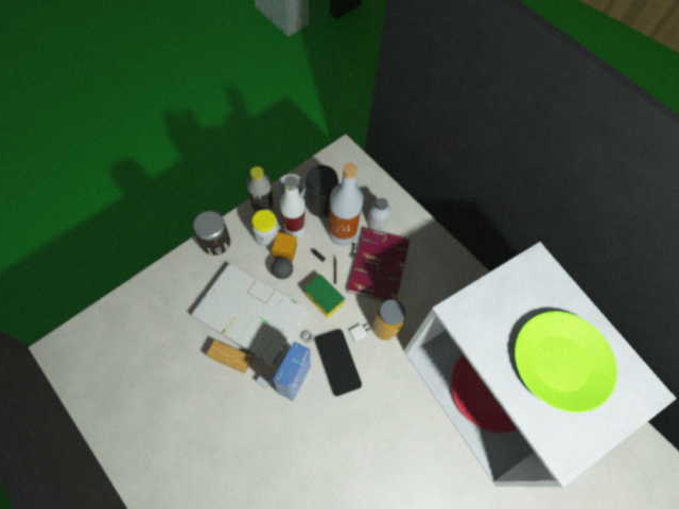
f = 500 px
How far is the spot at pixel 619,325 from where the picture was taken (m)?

~1.21 metres

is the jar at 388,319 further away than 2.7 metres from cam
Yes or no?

No

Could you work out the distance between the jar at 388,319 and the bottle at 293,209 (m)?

~0.34 metres

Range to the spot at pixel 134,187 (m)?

~2.15 metres

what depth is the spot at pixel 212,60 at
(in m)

~2.48 metres

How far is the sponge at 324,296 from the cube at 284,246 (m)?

~0.16 metres

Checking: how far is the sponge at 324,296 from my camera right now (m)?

~1.21 metres

